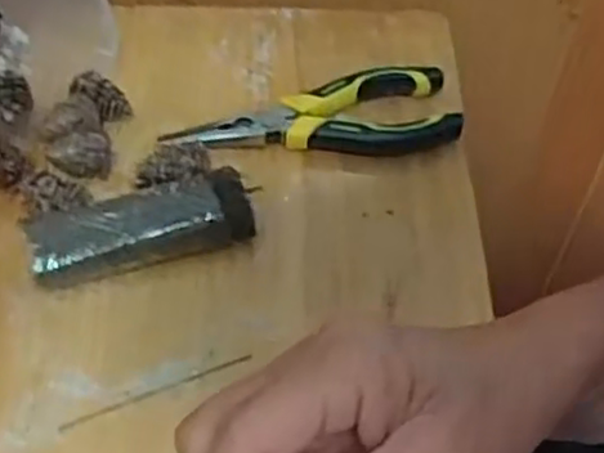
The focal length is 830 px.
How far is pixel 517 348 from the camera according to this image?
26.9 centimetres

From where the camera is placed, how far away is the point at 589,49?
25.28 inches

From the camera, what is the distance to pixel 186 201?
1.322 feet

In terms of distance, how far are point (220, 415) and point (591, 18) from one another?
0.481 metres

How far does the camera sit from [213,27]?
0.522 meters

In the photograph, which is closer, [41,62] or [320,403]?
[320,403]

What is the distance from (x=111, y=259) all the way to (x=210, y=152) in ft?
0.277

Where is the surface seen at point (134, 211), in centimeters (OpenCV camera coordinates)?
(-8.0, -0.7, 40.2)

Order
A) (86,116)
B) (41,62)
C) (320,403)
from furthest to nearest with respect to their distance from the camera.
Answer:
(41,62), (86,116), (320,403)

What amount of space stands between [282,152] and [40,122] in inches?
5.09

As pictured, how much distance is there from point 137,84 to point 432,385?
0.312m

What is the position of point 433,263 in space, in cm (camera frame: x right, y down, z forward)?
(6.6, 1.8, 41.1)

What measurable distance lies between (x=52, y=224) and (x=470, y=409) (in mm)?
234

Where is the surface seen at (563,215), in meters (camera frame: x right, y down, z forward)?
(0.262, -0.011, 0.816)

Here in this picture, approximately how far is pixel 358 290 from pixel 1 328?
16.6 centimetres

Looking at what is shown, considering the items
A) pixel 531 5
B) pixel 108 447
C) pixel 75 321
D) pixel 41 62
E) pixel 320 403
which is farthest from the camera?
pixel 531 5

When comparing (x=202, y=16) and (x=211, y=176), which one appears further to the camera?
(x=202, y=16)

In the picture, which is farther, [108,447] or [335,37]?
[335,37]

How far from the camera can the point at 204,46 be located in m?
0.516

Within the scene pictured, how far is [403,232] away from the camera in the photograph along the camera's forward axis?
42.1 cm

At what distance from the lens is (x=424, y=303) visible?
1.304 feet

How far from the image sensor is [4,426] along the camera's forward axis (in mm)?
360

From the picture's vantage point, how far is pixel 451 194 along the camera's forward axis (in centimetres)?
43.5
